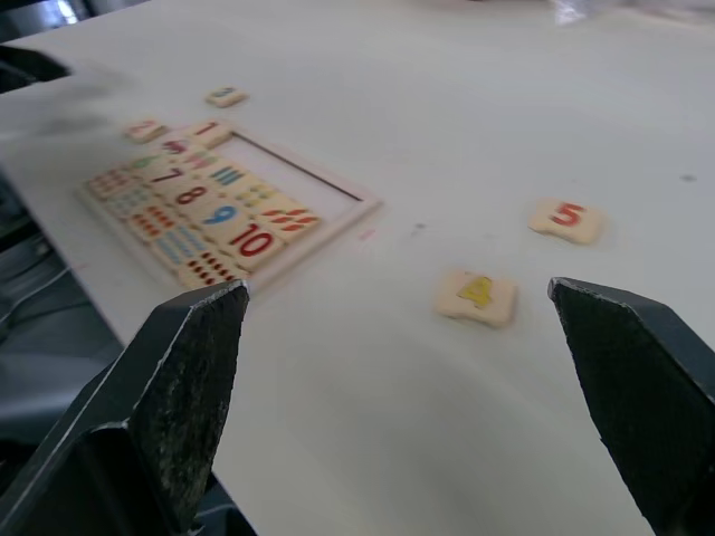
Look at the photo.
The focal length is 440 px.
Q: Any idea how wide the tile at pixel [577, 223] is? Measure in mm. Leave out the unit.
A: 36
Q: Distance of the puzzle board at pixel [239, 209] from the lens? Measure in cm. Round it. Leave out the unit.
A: 28
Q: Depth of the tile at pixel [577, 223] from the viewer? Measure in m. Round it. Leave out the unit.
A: 0.24
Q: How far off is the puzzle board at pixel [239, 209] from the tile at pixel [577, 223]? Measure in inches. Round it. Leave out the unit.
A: 8
